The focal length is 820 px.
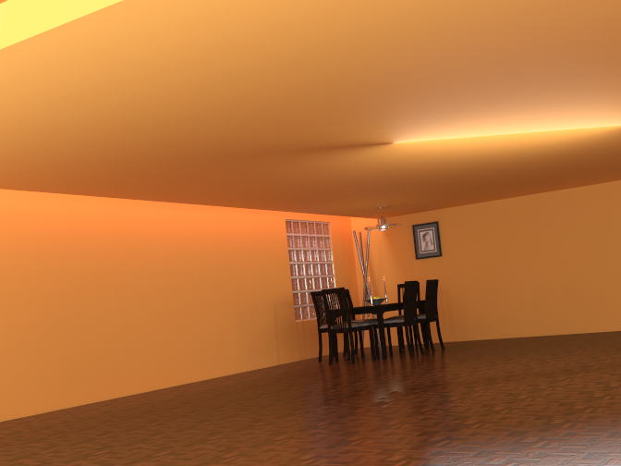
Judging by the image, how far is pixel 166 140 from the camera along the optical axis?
16.1 feet

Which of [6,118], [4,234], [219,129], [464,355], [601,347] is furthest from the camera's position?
[464,355]

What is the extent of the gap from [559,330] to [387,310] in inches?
94.6

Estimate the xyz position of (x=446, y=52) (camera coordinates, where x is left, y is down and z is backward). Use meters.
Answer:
(-0.61, -0.81, -3.75)

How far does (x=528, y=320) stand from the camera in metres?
10.1

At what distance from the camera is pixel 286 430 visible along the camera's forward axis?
14.1ft

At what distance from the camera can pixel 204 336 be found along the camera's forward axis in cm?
832

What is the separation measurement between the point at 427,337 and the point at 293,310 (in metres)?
1.62

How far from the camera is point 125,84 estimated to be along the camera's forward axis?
3.69 meters

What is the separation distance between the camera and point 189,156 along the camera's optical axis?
5.48m

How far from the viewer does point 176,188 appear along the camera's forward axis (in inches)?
265

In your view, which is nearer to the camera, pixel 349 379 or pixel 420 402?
pixel 420 402

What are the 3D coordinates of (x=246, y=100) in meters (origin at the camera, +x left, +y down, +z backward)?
(0.33, -0.67, -4.19)

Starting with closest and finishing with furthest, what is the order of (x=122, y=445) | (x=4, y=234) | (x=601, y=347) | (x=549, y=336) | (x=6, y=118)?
(x=6, y=118)
(x=122, y=445)
(x=4, y=234)
(x=601, y=347)
(x=549, y=336)

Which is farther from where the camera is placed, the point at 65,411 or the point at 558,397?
the point at 65,411

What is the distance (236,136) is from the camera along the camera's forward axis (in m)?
5.01

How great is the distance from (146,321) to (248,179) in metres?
1.87

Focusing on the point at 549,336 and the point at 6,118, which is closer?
the point at 6,118

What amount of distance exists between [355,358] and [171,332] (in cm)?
236

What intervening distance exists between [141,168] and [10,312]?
1703 millimetres

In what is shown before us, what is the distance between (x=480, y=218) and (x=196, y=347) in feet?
13.7

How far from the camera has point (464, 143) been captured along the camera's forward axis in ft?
20.0

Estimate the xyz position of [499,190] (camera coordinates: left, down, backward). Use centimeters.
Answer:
(-210, -47, -924)
